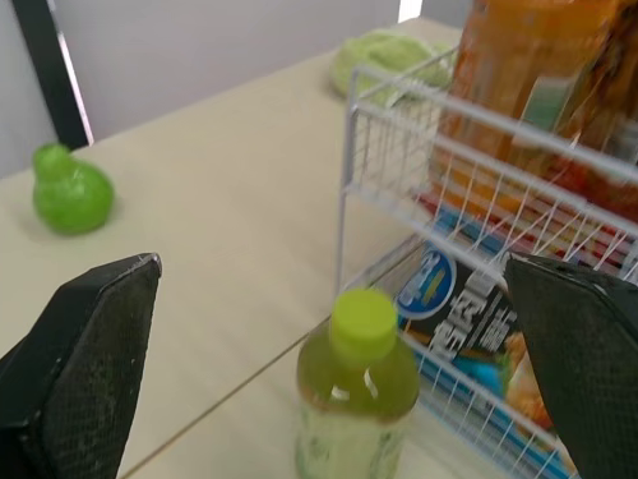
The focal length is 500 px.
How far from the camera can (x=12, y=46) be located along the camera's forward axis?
24.01 inches

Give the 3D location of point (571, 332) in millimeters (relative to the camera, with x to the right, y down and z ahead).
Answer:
(40, 15, 82)

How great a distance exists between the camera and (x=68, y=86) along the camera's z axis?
0.675 m

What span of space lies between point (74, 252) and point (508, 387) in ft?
1.265

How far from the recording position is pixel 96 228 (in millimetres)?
485

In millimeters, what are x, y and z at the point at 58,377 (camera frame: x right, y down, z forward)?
(-32, 17, 59)

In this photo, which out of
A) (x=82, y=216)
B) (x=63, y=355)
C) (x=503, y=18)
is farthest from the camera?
(x=82, y=216)

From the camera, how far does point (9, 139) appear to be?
2.164 feet

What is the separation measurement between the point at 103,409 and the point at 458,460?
31.3 centimetres

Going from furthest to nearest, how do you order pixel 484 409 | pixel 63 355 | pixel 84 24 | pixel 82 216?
pixel 84 24
pixel 82 216
pixel 484 409
pixel 63 355

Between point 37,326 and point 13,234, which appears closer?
point 37,326

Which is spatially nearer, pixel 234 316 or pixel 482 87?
pixel 482 87

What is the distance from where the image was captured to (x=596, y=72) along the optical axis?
244mm

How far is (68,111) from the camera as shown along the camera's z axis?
0.693 m

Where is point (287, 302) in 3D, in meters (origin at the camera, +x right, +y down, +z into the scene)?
(-0.027, 0.052, 0.423)

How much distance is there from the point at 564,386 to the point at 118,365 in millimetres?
71

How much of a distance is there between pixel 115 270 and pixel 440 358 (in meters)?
0.281

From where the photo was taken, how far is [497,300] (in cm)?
30.7

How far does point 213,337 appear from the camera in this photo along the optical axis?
1.298 ft

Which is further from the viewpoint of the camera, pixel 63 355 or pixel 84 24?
pixel 84 24

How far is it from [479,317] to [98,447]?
28.0 centimetres

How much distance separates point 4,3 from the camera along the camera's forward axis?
0.580 meters

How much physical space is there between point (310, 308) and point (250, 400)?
0.301ft
